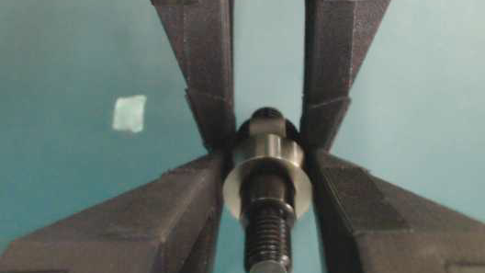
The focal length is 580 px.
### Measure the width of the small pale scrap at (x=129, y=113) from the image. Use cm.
A grasp on the small pale scrap at (x=129, y=113) requires a jaw opening of about 1.3 cm.

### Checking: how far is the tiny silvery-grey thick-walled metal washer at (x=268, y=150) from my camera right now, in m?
The estimated depth of the tiny silvery-grey thick-walled metal washer at (x=268, y=150) from the camera is 0.157 m.

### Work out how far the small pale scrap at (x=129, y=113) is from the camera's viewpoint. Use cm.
Along the camera's viewing axis, the small pale scrap at (x=129, y=113) is 24.4 cm out.

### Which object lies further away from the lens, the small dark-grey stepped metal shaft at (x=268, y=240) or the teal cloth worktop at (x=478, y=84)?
From the camera's viewpoint, the farther of the small dark-grey stepped metal shaft at (x=268, y=240) and the teal cloth worktop at (x=478, y=84) is the teal cloth worktop.

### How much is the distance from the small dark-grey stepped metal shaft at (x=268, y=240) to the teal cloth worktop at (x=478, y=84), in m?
The distance from the small dark-grey stepped metal shaft at (x=268, y=240) to the teal cloth worktop at (x=478, y=84) is 0.182 m.

